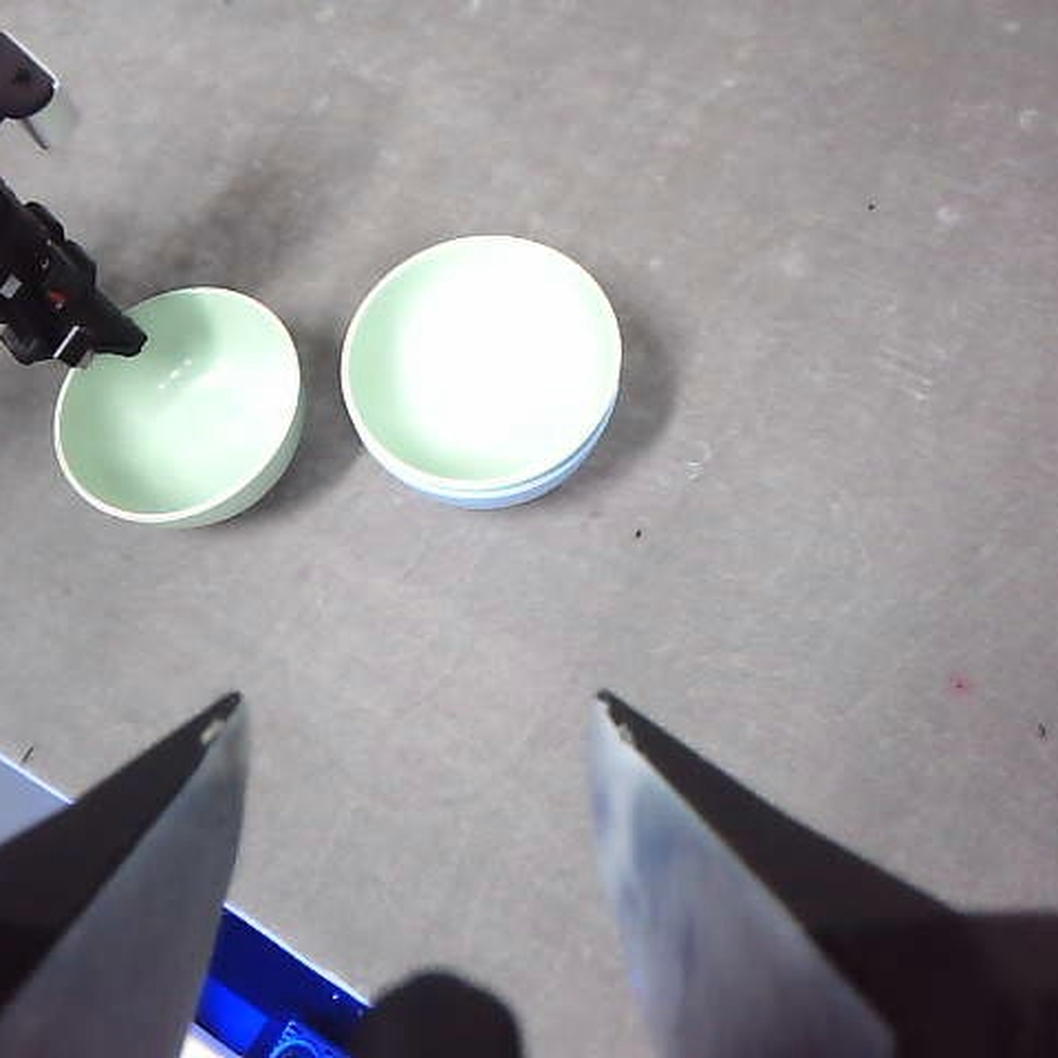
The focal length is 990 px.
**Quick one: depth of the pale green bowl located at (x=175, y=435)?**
roughly 55.8 cm

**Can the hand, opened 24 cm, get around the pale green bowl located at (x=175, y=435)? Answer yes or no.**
yes

